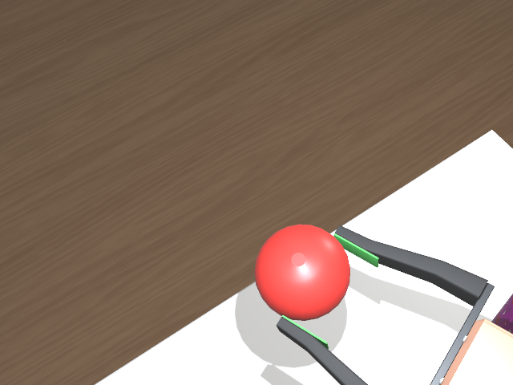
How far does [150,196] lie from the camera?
71.64 inches

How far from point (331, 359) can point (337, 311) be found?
11.98 inches

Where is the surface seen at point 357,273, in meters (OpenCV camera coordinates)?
(0.117, 0.094, 0.845)

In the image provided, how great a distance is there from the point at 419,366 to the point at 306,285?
0.327 metres

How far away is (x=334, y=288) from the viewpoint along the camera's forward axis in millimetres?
526

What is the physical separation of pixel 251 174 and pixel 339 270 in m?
1.335

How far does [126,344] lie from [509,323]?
3.482 ft

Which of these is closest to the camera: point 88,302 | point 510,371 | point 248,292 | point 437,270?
point 510,371

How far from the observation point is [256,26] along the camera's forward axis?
83.69 inches

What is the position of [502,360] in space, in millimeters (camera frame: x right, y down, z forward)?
(170, 116, 502)

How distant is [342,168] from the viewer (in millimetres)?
1869

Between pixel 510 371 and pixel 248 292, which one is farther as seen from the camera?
pixel 248 292

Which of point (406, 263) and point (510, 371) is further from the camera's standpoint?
point (406, 263)

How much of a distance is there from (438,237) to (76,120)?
1.301 m

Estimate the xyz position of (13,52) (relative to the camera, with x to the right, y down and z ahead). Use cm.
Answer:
(-69.0, -39.7, 206.6)

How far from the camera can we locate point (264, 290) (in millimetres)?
535

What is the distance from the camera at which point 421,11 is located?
2.164 metres

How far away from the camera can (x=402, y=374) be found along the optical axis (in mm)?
783

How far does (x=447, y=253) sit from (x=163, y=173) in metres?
1.105

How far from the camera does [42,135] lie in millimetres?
1915

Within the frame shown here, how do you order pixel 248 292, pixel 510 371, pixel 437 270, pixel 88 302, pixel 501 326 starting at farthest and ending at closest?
pixel 88 302 → pixel 248 292 → pixel 501 326 → pixel 437 270 → pixel 510 371

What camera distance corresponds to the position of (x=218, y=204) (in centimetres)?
180.9

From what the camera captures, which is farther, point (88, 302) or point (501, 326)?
point (88, 302)
